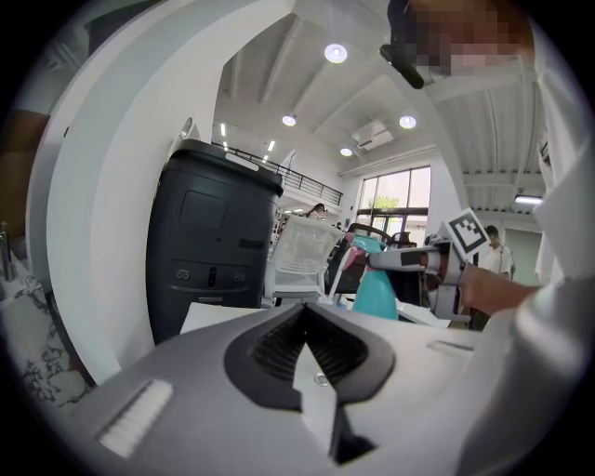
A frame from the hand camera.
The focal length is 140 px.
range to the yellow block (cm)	yellow block not visible
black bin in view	yes
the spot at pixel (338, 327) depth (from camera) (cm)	7.1
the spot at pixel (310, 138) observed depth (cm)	558.4
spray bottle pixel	(377, 290)
